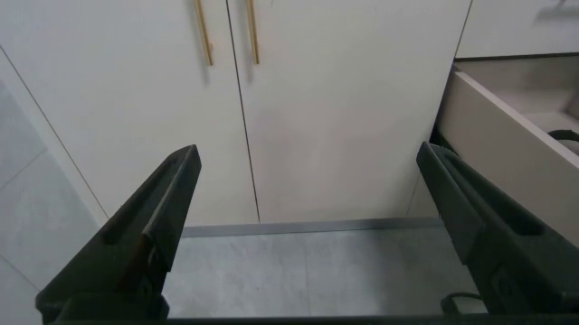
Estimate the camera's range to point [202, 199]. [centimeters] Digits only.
76.7
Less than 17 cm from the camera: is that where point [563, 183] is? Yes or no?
no
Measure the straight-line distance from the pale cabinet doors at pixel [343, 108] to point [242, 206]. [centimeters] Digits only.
37.6
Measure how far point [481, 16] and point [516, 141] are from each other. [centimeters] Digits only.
23.9
